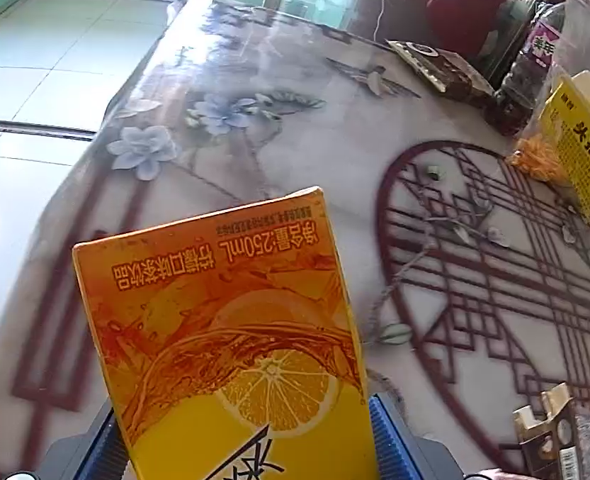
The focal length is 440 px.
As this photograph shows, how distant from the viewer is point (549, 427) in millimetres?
260

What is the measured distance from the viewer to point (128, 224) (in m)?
0.283

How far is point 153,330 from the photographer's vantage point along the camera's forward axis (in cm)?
9.3

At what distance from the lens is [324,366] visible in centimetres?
10.2

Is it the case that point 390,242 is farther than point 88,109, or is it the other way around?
point 88,109

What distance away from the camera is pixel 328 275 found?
0.347 feet

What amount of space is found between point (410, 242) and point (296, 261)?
274 mm

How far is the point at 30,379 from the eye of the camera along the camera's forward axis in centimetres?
19.8

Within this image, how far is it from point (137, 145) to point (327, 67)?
0.290 m

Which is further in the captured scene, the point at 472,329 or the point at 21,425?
the point at 472,329

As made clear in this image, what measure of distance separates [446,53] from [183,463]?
713 millimetres

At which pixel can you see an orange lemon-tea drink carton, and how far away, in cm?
(244, 410), 9.5 cm

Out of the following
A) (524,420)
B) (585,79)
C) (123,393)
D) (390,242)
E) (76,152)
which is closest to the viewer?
(123,393)

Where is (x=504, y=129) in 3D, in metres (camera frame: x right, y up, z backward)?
(0.309, 0.168, -0.575)

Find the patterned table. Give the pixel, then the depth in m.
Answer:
[251,155], 0.366 m

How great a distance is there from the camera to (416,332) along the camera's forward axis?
0.988ft

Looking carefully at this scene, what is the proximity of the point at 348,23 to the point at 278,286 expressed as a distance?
1.197 meters

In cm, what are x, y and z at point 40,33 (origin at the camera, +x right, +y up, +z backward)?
(-124.1, 109.6, -175.5)

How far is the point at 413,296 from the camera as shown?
12.72 inches
